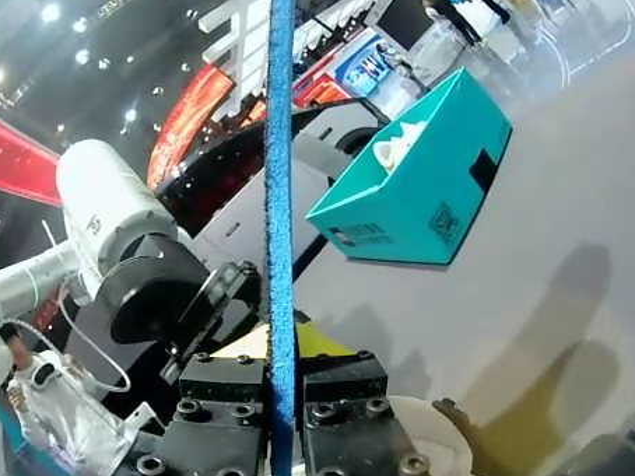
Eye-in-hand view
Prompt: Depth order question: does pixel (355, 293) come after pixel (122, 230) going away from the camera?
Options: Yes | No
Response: Yes

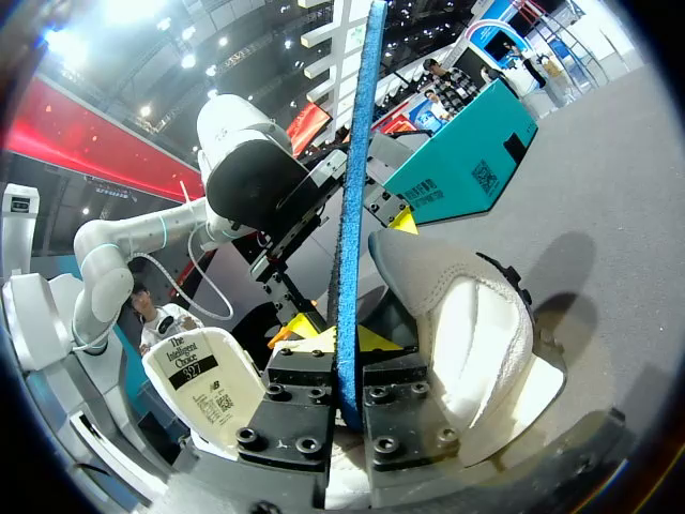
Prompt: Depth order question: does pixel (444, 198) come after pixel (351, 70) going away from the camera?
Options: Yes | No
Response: No

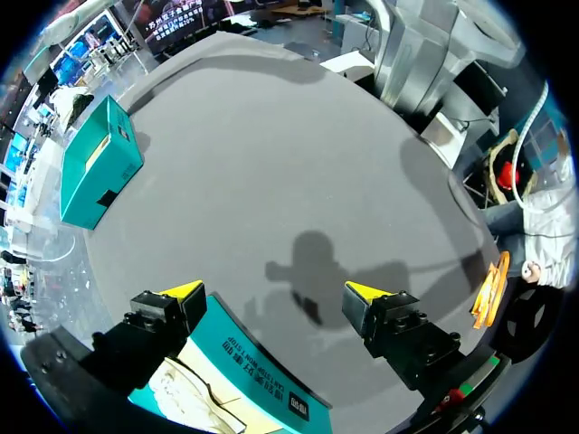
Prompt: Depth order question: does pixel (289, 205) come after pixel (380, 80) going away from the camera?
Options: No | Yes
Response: No

